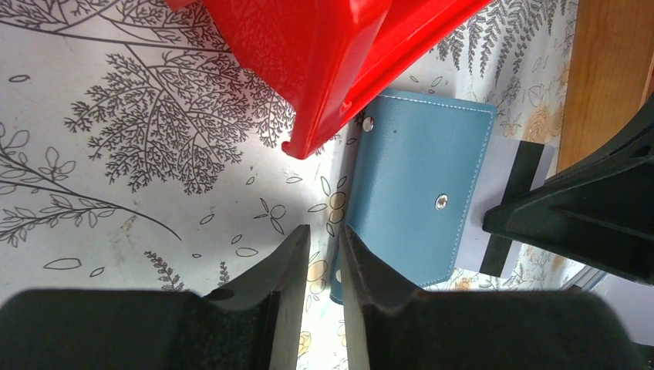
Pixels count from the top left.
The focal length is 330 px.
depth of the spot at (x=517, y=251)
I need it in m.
0.200 metres.
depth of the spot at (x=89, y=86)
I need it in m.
0.091 metres.
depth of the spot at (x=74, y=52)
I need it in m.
0.087 metres.
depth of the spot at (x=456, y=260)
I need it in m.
0.208 metres.
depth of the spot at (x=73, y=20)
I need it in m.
0.085 metres.
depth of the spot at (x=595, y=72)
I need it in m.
0.252 metres.
